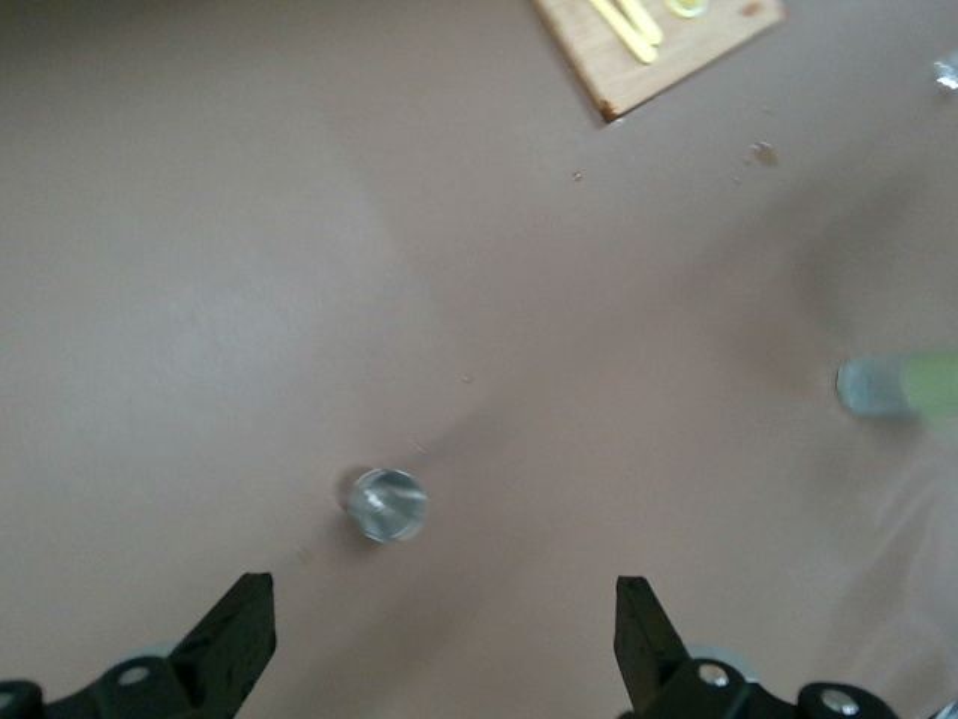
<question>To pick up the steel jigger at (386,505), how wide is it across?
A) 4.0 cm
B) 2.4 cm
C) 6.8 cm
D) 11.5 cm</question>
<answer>C)</answer>
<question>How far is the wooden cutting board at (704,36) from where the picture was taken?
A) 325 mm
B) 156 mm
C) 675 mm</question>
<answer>C)</answer>
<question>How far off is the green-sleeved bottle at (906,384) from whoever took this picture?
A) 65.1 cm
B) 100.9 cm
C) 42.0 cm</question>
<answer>A)</answer>
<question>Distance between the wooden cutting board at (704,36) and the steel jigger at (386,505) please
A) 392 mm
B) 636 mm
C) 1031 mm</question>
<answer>B)</answer>
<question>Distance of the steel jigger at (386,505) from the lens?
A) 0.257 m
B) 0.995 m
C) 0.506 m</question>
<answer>C)</answer>
